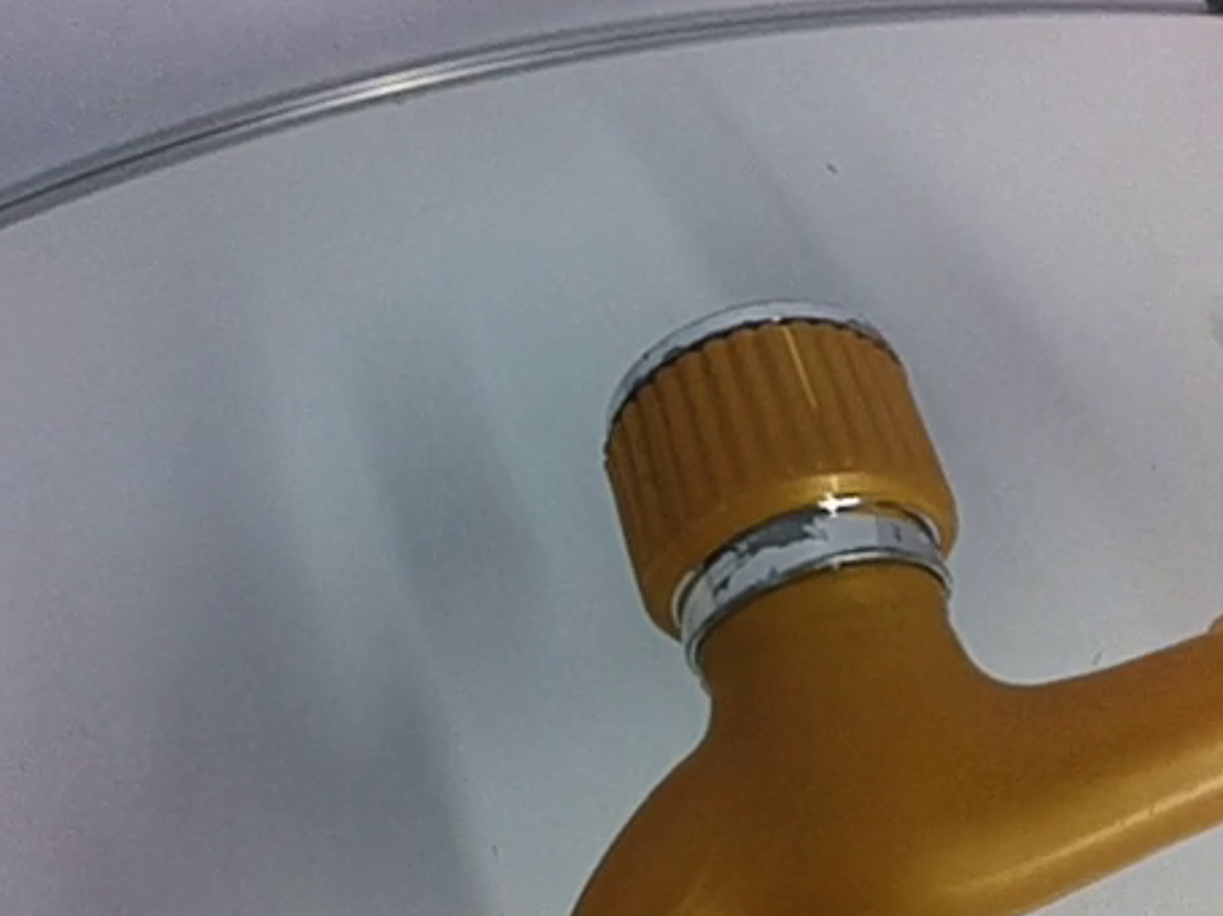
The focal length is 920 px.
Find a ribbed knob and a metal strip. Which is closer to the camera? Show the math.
Ribbed knob: at (769, 410), depth ≈ 8.6 cm
Metal strip: at (243, 122), depth ≈ 36.6 cm
Compare the depths: 8.6 < 36.6
Closer: ribbed knob
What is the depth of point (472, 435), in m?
0.295
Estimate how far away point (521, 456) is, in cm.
29.3
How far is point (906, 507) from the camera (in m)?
0.087
